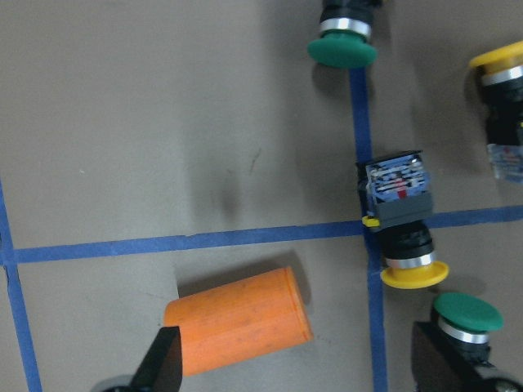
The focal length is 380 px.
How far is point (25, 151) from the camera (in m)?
0.243
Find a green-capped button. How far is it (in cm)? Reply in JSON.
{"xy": [467, 312], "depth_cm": 22.6}
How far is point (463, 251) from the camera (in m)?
0.248
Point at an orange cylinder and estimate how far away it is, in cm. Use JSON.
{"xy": [246, 318], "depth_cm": 21.2}
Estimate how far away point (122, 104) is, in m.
0.238
